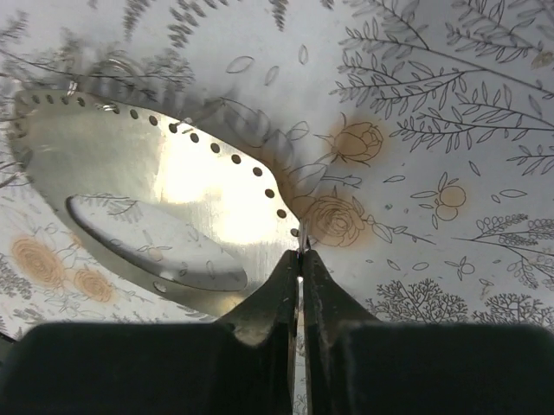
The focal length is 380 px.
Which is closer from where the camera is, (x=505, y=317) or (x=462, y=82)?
(x=462, y=82)

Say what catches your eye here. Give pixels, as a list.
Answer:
- keyring [150, 164]

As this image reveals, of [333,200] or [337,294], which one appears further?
[333,200]

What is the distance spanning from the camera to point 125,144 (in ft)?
0.601

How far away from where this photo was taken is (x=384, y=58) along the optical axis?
0.433 feet

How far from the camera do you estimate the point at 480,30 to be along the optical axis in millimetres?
118

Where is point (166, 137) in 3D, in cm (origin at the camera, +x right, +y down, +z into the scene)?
(-5.0, -3.2, 17.3)

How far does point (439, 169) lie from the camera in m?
0.144

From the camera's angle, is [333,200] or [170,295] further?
[170,295]

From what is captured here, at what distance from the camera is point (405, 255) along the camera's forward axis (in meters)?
0.167

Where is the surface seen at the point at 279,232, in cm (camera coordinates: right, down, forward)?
(0.1, 1.2, 17.8)

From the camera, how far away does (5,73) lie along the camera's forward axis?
190 millimetres

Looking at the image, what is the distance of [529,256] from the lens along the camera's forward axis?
148 millimetres

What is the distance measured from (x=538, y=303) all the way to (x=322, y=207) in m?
0.105

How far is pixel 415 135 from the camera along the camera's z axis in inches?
5.54

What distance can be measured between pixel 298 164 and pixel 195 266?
0.297ft

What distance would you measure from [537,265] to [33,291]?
31.3cm

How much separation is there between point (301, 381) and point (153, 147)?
0.124 meters
